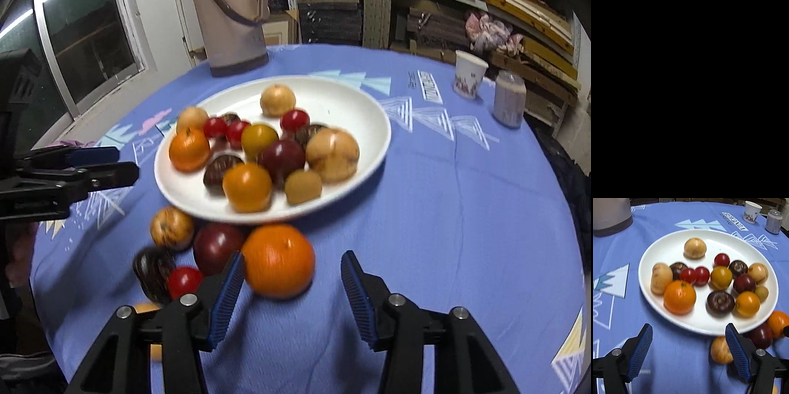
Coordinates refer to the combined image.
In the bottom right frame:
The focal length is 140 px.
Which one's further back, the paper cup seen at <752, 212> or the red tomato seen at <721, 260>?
The paper cup is more distant.
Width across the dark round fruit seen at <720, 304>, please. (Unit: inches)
1.7 in wide.
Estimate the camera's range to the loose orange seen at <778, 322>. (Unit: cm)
It's roughly 16.5 cm from the lens.
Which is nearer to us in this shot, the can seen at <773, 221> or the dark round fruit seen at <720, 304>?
The nearer one is the dark round fruit.
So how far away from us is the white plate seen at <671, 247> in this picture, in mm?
284 mm, roughly.
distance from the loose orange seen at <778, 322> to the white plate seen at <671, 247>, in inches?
About 10.0 in.
